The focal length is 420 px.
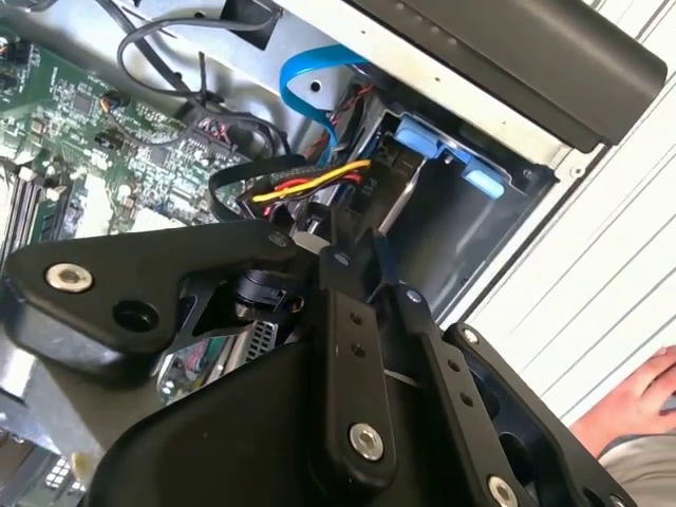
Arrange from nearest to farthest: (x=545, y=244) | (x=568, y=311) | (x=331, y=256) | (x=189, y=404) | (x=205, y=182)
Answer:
(x=189, y=404) < (x=331, y=256) < (x=205, y=182) < (x=545, y=244) < (x=568, y=311)

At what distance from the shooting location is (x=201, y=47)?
19.7 cm

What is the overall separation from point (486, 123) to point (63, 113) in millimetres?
288

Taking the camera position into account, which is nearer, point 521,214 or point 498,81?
point 498,81

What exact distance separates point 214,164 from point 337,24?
0.193 metres

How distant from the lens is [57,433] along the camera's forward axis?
0.064 metres

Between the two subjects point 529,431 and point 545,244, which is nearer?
point 529,431

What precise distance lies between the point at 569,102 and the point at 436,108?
0.044 metres

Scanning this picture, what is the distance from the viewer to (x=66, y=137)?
29.6cm

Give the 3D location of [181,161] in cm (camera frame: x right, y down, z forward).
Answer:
(-11.3, -6.7, 30.2)

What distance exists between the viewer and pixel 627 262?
356 mm

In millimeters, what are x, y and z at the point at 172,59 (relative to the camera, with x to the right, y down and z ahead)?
(-112, -132, 282)

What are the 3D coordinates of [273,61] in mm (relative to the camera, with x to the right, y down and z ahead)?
(-31, -91, 199)

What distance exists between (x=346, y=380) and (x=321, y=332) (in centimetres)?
1.5

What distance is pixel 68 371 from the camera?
0.065 m

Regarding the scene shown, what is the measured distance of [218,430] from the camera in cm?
6.3

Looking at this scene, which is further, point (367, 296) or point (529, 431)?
point (367, 296)

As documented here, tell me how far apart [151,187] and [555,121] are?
27.3 centimetres

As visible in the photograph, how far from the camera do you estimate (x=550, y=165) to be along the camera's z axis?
149mm

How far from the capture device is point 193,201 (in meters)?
0.315

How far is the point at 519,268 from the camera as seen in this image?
0.361 m

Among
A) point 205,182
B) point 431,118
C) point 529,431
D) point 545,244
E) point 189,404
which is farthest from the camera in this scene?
point 545,244

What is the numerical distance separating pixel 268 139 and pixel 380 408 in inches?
9.99
